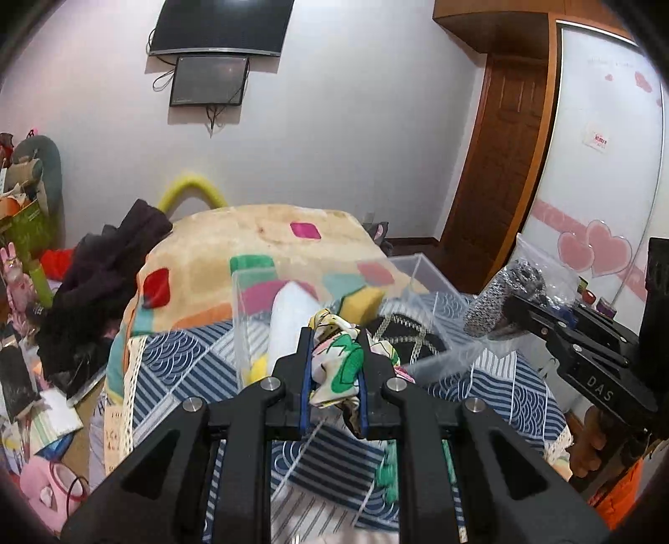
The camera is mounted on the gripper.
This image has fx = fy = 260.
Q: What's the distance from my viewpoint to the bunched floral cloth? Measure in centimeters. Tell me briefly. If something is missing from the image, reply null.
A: Roughly 9.6 cm.
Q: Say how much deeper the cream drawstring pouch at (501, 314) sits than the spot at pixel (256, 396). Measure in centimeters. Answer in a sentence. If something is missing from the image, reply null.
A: null
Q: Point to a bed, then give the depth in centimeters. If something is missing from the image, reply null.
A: (175, 376), 22.2 cm
